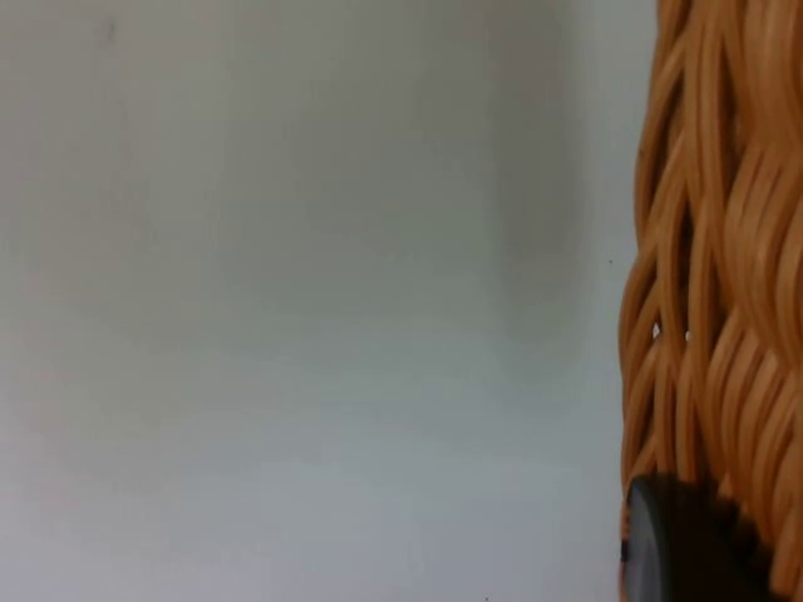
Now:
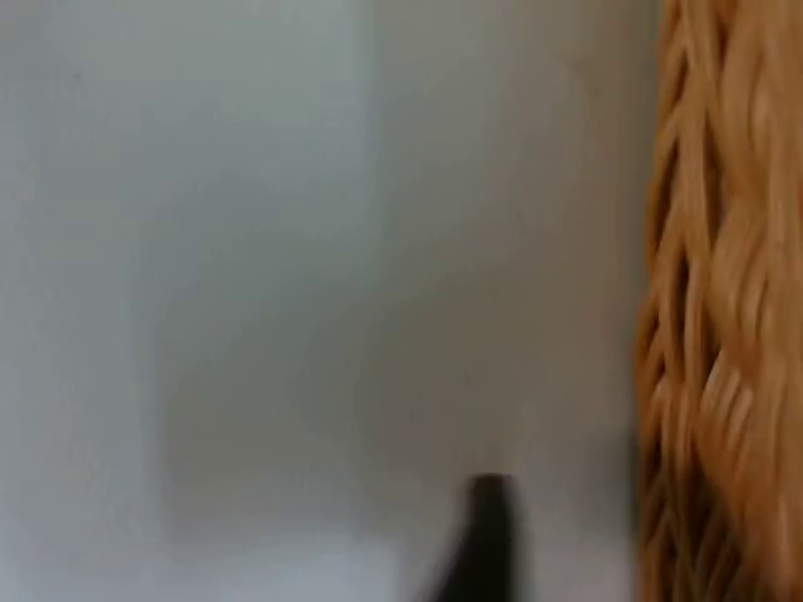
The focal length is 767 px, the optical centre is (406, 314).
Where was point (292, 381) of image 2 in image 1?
[399, 62]
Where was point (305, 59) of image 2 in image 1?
out of view
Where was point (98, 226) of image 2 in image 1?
out of view
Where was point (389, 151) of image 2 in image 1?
out of view
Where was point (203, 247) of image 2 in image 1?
out of view
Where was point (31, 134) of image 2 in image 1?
out of view
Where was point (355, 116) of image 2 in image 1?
out of view
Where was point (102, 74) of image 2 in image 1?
out of view
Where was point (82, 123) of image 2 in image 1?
out of view
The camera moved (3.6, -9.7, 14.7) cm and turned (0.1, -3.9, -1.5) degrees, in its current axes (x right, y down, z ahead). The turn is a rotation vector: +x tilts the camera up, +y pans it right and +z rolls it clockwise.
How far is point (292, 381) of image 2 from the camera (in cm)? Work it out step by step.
Same point in image 1: (399, 62)
Lens distortion: small
Corrected for the turn = (399, 62) rotated by (-0.1, 3.9, 1.5) degrees = (458, 64)
Parallax in y = 64 - 381 = -317 px
Pixels from centre = 64 - 314 = -250 px
Depth = (focal length * move down - pixels from centre * move ahead) / parallax = (767 * (-9.7) - (-250) * 14.7) / (-317) = (-7439.9 - (-3675)) / (-317) = -3764.9 / (-317) = 11.9 cm
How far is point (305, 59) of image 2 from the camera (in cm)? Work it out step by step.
Same point in image 1: out of view, so can't triangulate
Depth: about 11.2 cm
